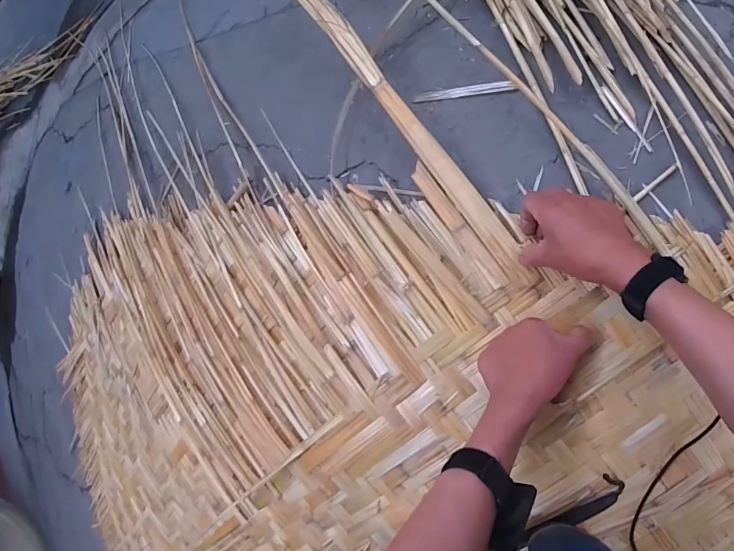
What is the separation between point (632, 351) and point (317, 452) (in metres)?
0.413

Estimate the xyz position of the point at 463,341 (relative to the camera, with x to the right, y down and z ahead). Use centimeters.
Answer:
(10.6, 7.3, 48.9)

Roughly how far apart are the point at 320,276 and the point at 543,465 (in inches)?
13.85

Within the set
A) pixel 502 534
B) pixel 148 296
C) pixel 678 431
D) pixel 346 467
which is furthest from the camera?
pixel 148 296

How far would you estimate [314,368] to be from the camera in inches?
22.53

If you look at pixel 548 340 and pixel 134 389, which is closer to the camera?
pixel 548 340

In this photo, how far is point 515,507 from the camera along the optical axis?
32.6 cm

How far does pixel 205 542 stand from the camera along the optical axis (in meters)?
0.725

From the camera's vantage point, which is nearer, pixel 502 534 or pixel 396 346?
pixel 502 534

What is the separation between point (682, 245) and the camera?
379 mm

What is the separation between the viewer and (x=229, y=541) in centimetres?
69.0

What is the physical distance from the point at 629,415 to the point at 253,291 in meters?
0.504

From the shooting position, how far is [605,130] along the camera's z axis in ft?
1.429

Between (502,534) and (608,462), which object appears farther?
(608,462)

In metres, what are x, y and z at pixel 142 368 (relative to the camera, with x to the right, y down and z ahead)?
(-0.445, 0.159, 0.779)

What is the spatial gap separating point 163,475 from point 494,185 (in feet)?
2.604

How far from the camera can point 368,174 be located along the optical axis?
22.03 inches

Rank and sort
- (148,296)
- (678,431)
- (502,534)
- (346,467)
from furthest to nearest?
(148,296) → (346,467) → (678,431) → (502,534)

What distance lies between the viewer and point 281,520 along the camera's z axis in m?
0.623

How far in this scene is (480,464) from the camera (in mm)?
318

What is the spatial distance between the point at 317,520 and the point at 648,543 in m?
0.455

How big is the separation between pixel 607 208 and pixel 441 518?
0.310m

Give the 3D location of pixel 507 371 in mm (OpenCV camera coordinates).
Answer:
(132, 92, 409)
